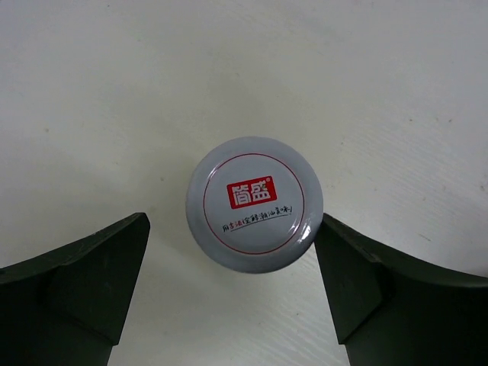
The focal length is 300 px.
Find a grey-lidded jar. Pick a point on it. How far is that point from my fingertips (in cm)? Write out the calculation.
Where the fingertips would meet: pixel (228, 220), depth: about 14.9 cm
Grey-lidded jar: pixel (254, 203), depth: about 13.1 cm
Forward = object depth - fingertip depth = 13.1 - 14.9 = -1.8 cm
Right of the fingertips: about 1.2 cm
Down from the fingertips: about -1.0 cm
Total distance = sqrt(forward^2 + right^2 + down^2) = sqrt((-1.8)^2 + 1.2^2 + (-1.0)^2) = 2.4 cm
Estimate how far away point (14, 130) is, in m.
0.229
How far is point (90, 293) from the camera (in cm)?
9.3
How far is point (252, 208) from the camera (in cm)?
13.1
